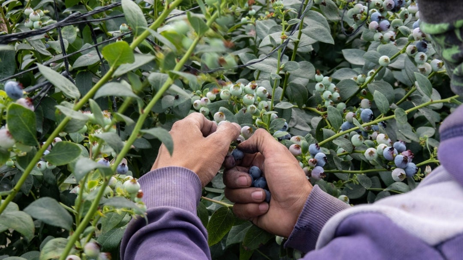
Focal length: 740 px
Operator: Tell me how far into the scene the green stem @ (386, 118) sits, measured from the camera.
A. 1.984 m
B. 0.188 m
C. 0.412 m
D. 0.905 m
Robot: D
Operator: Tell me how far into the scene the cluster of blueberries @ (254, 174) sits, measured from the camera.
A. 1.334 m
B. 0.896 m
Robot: B
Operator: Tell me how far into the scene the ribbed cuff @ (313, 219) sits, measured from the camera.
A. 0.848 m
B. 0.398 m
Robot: A
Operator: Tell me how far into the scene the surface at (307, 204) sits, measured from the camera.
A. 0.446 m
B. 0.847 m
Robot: B
